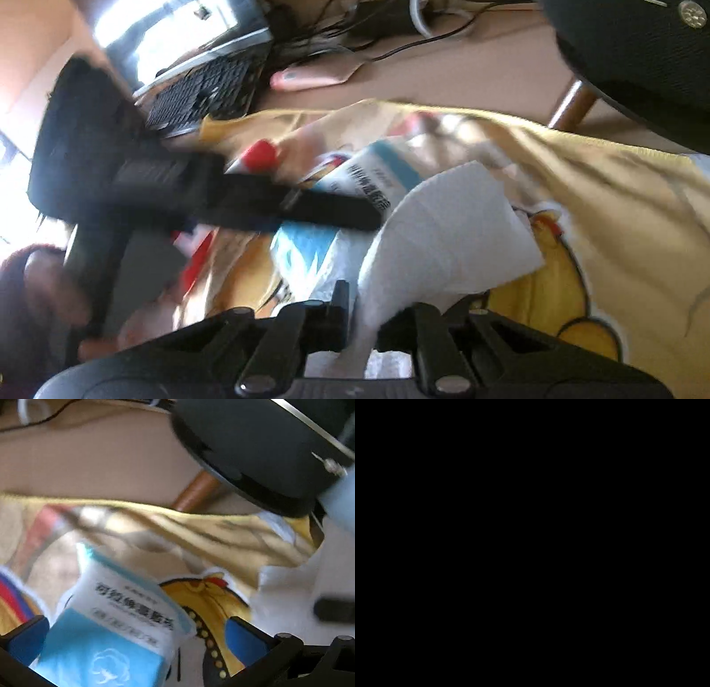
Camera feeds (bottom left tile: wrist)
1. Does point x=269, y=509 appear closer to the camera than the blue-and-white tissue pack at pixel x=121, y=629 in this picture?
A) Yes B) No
B
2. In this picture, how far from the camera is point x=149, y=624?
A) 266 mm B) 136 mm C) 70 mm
B
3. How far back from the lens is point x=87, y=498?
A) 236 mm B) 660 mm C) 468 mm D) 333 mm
A
